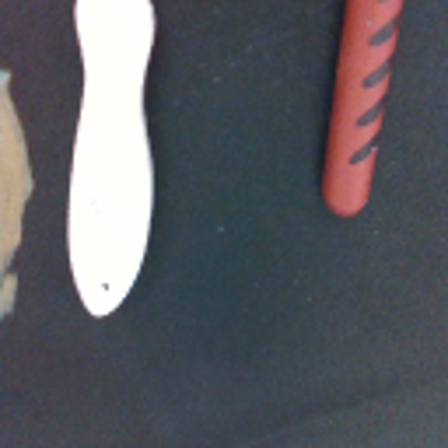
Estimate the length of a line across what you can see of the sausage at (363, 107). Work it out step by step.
Actual span ≈ 2.0 cm
Edge pixels: (335, 103), (383, 110)
Span in the image = √((383 − 335)² + (110 − 103)²) = 49 px
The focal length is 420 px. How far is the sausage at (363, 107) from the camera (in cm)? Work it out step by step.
Distance = focal length × actual span / span in the image = 420 × 2.0 / 49 = 17.1 cm
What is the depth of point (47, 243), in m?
0.221
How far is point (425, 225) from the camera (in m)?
0.210
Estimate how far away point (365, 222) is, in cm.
21.1
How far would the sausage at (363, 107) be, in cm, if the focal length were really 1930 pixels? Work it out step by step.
Distance = focal length × actual span / span in the image = 1930 × 2.0 / 49 = 78.8 cm
